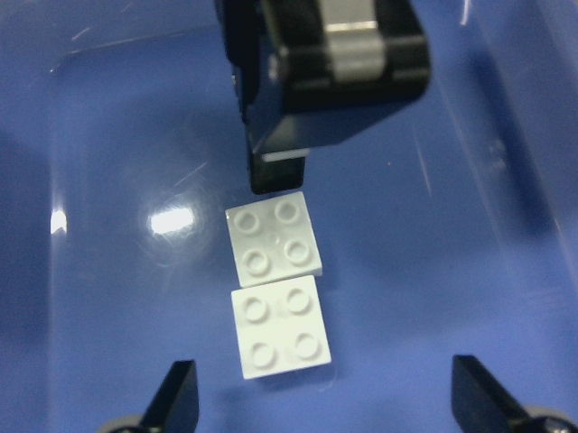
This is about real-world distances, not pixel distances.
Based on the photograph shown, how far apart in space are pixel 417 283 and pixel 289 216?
6.0 centimetres

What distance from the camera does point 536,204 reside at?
0.177m

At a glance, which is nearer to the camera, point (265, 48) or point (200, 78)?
point (265, 48)

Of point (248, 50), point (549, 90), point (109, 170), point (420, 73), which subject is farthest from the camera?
point (109, 170)

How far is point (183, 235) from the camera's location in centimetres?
18.5

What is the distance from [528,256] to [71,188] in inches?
8.00

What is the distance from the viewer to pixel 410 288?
172 mm

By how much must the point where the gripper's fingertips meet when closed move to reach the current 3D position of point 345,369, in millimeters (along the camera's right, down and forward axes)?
(10, 2, 5)

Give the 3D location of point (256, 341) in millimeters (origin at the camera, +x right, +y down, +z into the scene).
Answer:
(-12, 45, 150)

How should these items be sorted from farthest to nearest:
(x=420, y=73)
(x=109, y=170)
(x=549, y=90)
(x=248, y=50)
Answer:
(x=109, y=170)
(x=549, y=90)
(x=248, y=50)
(x=420, y=73)

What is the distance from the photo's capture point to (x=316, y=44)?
0.213 ft

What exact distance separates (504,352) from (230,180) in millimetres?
133

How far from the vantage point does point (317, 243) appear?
18.0cm

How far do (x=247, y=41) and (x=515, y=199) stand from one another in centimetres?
13.5

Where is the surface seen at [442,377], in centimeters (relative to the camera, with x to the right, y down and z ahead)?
(5.8, 6.2, 16.1)

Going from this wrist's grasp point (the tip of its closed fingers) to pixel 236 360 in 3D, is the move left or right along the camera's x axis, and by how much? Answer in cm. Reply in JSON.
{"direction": "left", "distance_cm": 3.4}

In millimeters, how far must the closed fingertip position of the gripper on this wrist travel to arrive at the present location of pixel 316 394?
12

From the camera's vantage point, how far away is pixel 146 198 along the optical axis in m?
0.192

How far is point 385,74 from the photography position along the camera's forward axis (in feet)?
0.218

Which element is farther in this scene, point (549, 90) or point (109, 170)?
point (109, 170)

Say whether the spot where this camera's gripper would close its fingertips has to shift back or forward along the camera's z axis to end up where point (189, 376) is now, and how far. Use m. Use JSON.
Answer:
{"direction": "back", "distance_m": 0.025}

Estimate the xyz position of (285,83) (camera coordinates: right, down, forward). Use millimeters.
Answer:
(-1, -21, 65)

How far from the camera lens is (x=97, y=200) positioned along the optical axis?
19.3cm

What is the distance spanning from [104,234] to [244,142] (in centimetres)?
7.6

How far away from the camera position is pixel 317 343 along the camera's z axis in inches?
5.86

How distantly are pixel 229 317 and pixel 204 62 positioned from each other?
4.95 inches

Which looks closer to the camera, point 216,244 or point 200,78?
point 216,244
